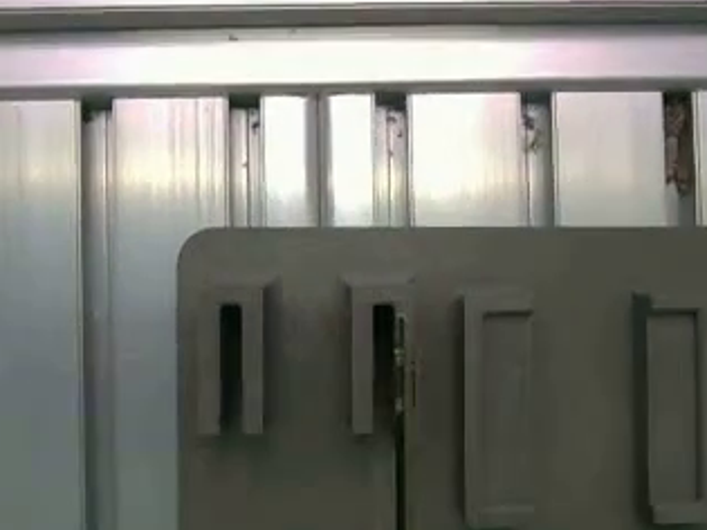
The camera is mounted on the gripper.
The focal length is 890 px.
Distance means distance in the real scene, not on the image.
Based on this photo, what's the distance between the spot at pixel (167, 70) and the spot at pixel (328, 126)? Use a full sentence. Between the spot at pixel (167, 70) and the spot at pixel (328, 126), the distance is 4.6 cm.
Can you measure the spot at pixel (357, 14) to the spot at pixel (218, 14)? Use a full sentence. Measured point to point, the spot at pixel (357, 14) and the spot at pixel (218, 14) are 3.8 cm apart.
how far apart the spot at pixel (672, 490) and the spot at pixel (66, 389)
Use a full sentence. The straight-line distance between the spot at pixel (672, 490) and the spot at pixel (66, 389) is 15.9 cm.
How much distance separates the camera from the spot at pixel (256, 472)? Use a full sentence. The picture puts the spot at pixel (256, 472) at a depth of 23.1 cm.
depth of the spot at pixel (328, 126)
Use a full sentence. From the lens, the spot at pixel (328, 126) is about 24.2 cm away.
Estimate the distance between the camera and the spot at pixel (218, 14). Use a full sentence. By my estimate, the spot at pixel (218, 14) is 24.0 cm from the camera.
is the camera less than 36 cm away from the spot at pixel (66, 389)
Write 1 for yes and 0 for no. 1
